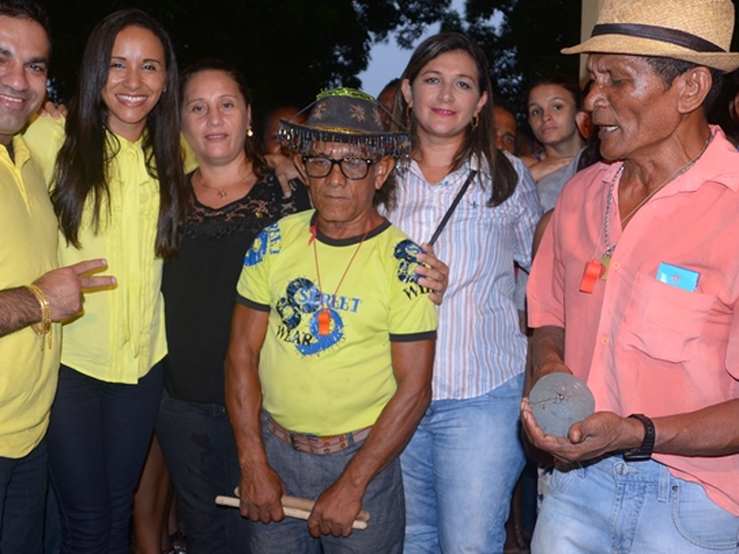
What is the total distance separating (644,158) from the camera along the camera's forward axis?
2509 mm

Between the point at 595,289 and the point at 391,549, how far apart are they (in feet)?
4.26

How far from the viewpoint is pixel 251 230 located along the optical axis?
355cm

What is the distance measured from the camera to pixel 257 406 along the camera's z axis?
3284mm

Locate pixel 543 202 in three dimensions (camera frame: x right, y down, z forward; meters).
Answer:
(0.97, -0.42, 4.85)

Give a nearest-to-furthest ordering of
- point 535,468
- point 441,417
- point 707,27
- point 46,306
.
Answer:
point 707,27
point 46,306
point 441,417
point 535,468

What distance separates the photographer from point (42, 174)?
131 inches

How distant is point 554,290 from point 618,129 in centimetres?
68

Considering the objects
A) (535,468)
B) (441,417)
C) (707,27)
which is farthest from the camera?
(535,468)

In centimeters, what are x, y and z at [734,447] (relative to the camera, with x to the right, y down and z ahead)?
(95, 44, 227)

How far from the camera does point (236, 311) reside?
3309 mm

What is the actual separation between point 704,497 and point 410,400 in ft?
3.60

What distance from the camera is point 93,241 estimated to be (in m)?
3.36

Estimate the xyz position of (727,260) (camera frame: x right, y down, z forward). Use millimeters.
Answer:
(933, -43, 2268)

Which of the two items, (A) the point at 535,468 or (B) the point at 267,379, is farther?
(A) the point at 535,468

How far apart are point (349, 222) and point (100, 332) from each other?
3.46 ft

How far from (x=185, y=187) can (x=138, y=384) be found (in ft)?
2.73

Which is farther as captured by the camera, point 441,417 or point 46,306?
point 441,417

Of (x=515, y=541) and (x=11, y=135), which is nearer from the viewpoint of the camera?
(x=11, y=135)

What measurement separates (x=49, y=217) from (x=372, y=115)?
4.10 feet

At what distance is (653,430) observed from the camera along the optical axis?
225 centimetres

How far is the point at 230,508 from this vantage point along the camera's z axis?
3641 mm

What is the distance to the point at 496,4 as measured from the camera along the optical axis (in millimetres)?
19600
